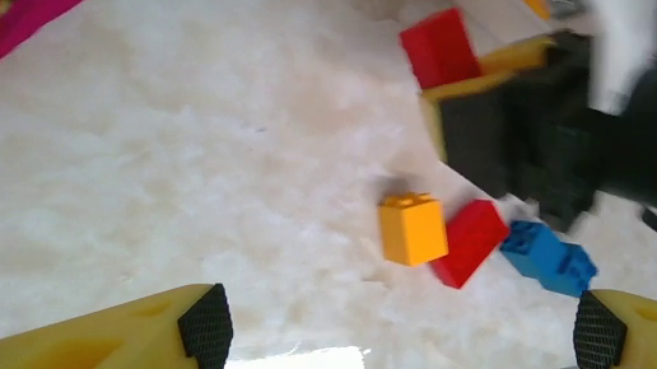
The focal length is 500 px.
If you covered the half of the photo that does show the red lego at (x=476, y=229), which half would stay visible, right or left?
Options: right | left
left
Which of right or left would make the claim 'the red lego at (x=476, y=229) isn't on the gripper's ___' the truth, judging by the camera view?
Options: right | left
left
